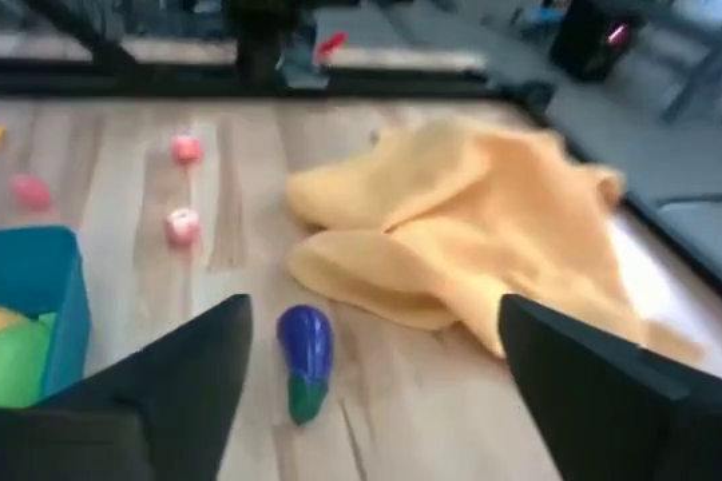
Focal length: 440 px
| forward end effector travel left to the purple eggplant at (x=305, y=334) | 14.0 centimeters |
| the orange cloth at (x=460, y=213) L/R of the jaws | right |
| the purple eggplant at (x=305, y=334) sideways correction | 3.7 centimeters to the left |
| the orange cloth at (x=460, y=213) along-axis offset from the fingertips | 28.0 centimeters |
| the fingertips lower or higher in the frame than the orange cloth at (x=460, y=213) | lower |
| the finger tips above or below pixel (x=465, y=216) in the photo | below |
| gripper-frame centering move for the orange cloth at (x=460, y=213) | 9.1 centimeters to the right and 6.0 centimeters down |
